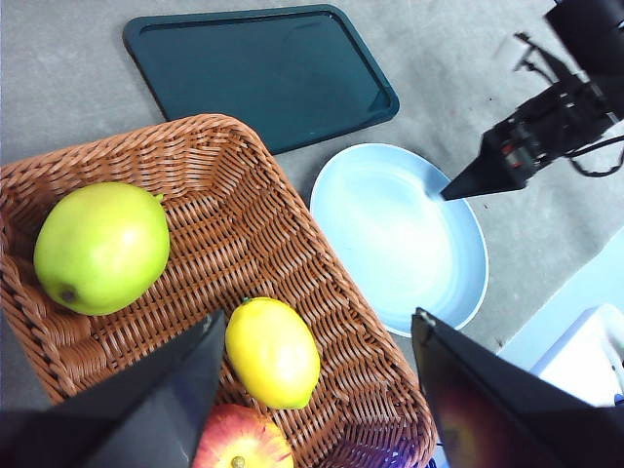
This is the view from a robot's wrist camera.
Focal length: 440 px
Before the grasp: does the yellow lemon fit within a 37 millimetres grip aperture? Nope
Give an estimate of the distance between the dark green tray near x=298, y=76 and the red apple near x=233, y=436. 367 millimetres
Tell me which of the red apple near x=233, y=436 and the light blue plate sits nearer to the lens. The red apple
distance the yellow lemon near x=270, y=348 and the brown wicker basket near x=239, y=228 119 millimetres
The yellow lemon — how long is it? 79 millimetres
